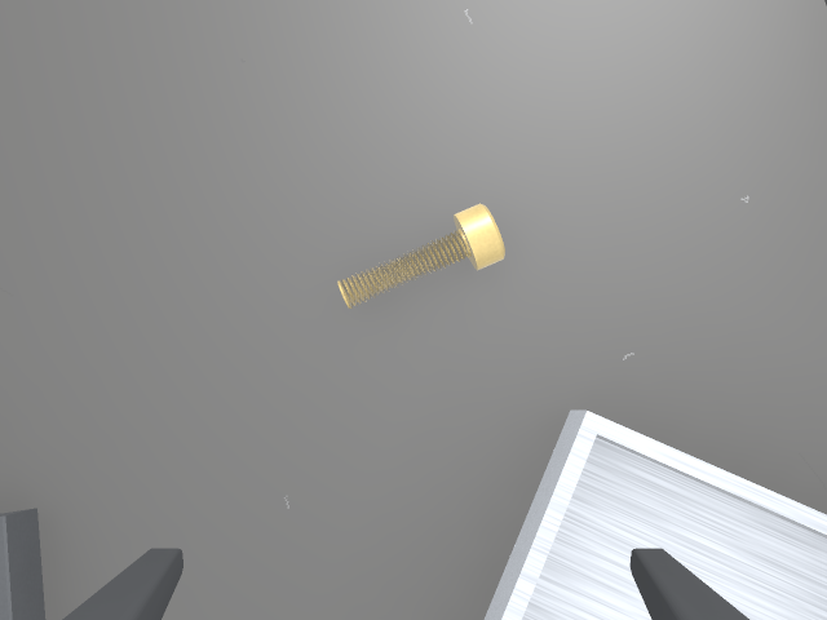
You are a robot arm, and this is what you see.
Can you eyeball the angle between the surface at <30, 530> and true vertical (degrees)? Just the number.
0
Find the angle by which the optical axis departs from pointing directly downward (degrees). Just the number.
9
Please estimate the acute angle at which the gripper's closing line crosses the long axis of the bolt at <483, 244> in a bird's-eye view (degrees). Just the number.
23
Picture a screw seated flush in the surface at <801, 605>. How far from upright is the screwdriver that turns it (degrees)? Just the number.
0
